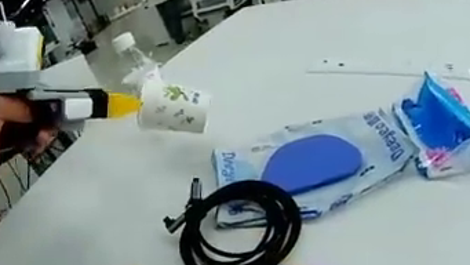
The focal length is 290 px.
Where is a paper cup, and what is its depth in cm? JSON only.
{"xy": [170, 106], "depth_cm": 33.1}
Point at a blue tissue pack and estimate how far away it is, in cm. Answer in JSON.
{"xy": [325, 162], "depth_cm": 28.8}
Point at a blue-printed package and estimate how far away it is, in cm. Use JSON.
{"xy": [386, 151], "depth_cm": 26.3}
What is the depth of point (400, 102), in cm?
31.7
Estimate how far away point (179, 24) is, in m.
3.481
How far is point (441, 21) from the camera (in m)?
0.470
